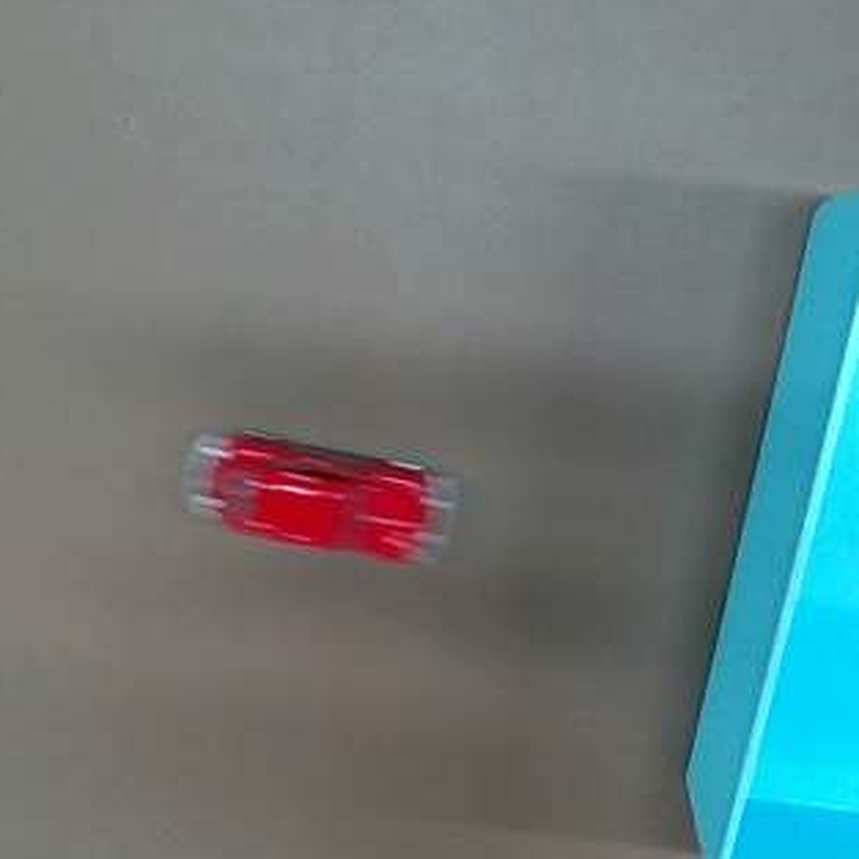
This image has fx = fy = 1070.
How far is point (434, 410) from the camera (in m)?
0.502
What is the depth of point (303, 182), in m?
0.473
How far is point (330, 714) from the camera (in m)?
0.551
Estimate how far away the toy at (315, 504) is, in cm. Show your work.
Real size: about 4.7 cm
Edge pixels: (307, 547), (326, 450)
Size in the image = sqrt((326 - 307)^2 + (547 - 450)^2) = 99 px
Distance = focal length * real size / size in the image = 1070 * 4.7 / 99 = 50.8 cm
